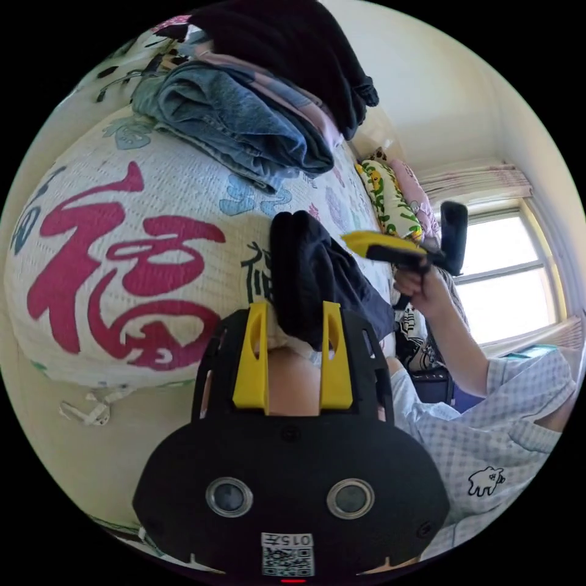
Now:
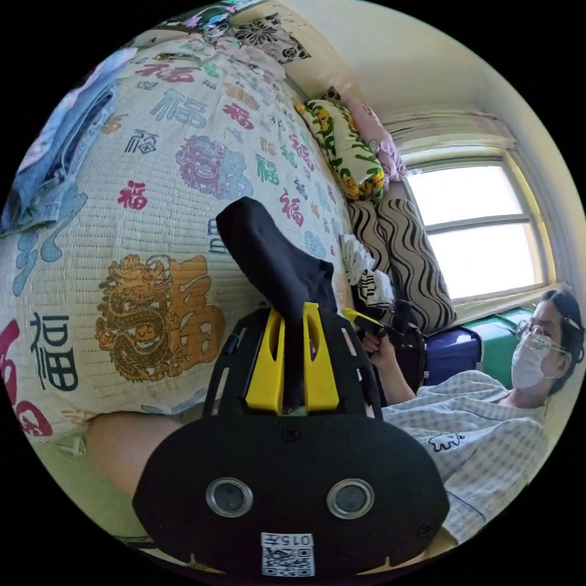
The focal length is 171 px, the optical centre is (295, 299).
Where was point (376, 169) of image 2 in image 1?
[416, 226]
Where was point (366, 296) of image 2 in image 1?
[407, 330]
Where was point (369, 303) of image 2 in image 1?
[409, 336]
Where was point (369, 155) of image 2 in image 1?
[411, 215]
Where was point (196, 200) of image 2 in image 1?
[336, 232]
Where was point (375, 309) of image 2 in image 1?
[413, 342]
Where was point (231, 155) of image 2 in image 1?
[342, 207]
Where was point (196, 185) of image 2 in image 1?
[335, 222]
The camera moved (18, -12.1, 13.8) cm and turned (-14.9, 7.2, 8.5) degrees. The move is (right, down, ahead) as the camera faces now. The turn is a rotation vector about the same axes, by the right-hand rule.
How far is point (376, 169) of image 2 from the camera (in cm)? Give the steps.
Same point in image 1: (416, 226)
Lens distortion: too large to triangulate
Depth by eye: about 81.6 cm
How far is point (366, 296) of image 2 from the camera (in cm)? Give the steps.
Same point in image 1: (407, 330)
Lens distortion: too large to triangulate
Depth by eye: about 75.3 cm
